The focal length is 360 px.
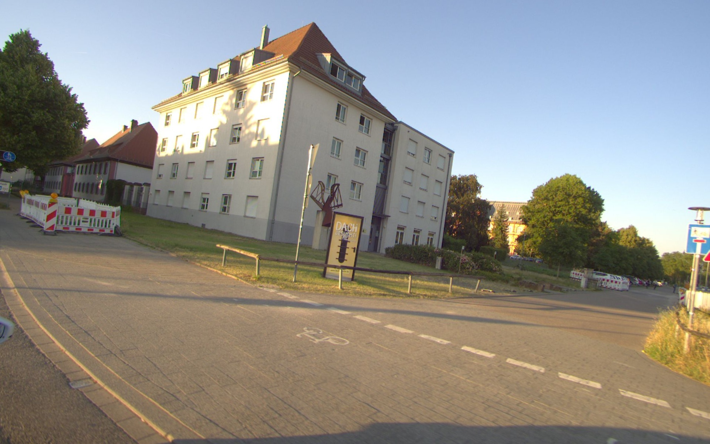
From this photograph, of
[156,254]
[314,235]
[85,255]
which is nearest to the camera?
[85,255]

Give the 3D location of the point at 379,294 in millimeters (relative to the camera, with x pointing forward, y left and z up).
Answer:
(10290, -660, -1695)

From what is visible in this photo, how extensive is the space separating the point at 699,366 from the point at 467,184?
69.6 meters

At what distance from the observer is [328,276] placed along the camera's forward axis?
11704mm

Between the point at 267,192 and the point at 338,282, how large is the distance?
15.3 m

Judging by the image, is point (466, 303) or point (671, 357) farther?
point (466, 303)

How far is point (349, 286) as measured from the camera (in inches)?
421

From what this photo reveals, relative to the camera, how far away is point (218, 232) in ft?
91.5

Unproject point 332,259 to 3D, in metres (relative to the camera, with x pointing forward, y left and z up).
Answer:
(11.73, 0.78, -0.85)

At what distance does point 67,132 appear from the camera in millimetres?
24436

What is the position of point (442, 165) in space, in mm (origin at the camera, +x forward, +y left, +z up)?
(40501, -9561, 7078)

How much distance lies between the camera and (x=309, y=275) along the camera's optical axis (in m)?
11.6

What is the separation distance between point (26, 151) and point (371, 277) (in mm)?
25396

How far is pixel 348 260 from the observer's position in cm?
1182

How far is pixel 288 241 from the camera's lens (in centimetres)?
2578

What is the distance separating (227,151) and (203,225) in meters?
6.47

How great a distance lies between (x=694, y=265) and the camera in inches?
598

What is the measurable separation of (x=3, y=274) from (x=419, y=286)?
11258 mm

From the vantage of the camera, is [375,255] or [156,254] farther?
[375,255]

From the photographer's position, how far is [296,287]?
30.5 feet

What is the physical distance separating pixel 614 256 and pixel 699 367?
68.1 m

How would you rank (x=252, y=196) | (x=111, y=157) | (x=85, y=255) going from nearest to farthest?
(x=85, y=255), (x=252, y=196), (x=111, y=157)

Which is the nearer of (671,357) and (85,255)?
(671,357)
